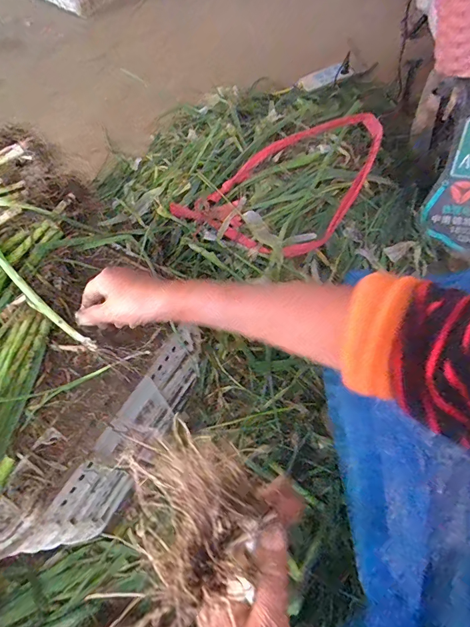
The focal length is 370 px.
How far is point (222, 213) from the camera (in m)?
0.65
